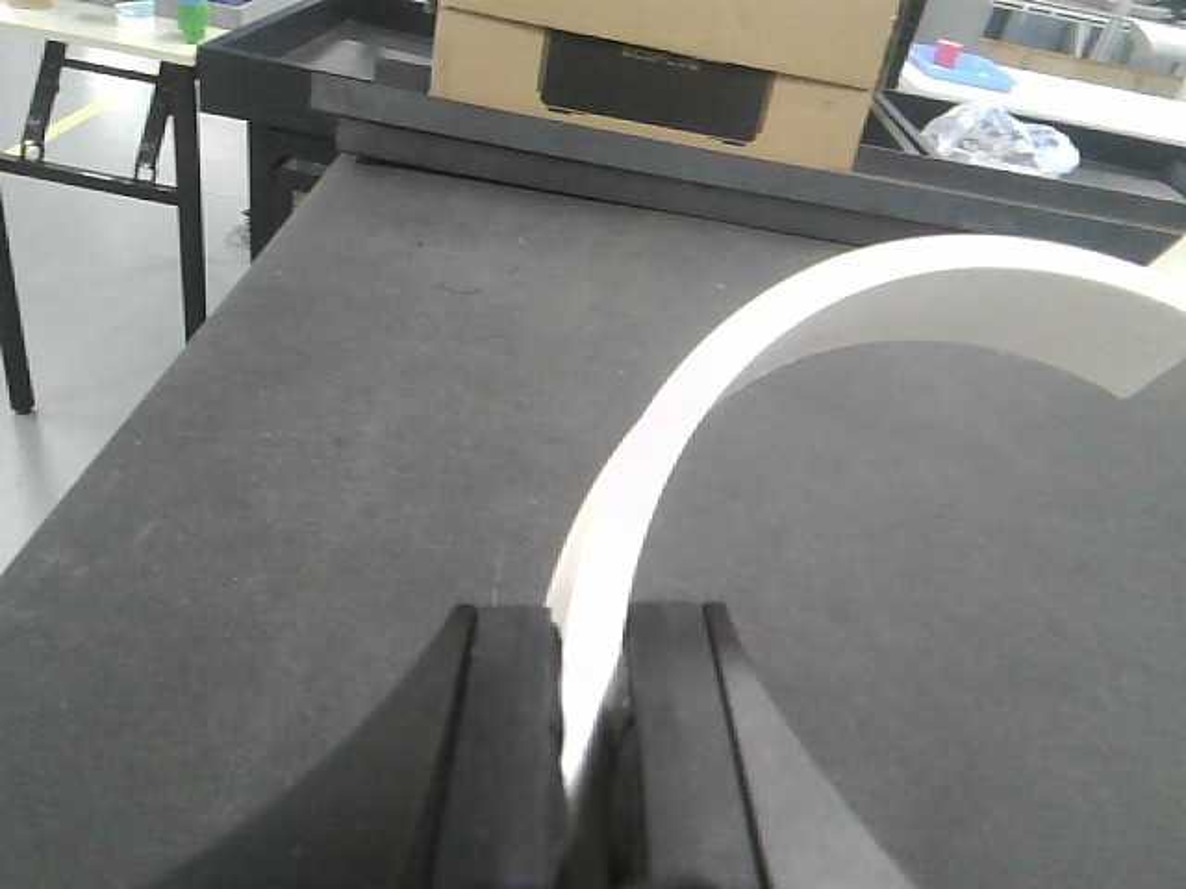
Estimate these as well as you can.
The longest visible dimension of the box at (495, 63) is 0.471 meters.
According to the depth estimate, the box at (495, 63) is 0.994 meters from the camera.
